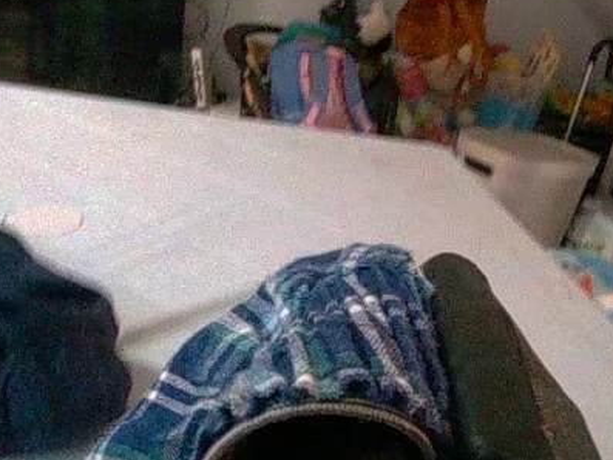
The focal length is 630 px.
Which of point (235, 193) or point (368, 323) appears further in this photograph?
point (235, 193)

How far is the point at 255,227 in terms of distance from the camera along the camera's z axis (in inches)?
19.37

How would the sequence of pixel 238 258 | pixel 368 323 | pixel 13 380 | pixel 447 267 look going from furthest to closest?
pixel 238 258 > pixel 13 380 > pixel 447 267 > pixel 368 323

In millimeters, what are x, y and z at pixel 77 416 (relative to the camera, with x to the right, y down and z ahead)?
(-90, 73, 248)

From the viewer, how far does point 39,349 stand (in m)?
0.250

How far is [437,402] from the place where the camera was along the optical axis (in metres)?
0.064

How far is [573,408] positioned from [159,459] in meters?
0.048

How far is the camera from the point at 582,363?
373 millimetres

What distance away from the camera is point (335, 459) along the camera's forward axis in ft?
0.198

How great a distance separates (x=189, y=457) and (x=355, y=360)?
19 mm

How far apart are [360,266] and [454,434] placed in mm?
25

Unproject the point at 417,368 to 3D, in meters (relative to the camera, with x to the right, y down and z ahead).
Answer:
(0.012, 0.014, 0.064)

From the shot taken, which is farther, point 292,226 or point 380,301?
point 292,226

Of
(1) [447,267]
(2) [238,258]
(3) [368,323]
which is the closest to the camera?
(3) [368,323]

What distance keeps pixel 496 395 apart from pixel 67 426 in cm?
22.3

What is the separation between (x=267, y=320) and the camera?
0.073 metres

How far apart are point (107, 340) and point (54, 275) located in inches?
1.70

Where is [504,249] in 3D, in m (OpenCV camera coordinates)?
(0.171, 0.017, 0.532)

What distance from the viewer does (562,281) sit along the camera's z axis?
1.582ft

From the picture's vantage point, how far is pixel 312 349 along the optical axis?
0.211 feet

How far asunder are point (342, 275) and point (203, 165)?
55.0cm

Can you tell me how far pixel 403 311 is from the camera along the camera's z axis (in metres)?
0.072

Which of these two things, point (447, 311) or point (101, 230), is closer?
point (447, 311)
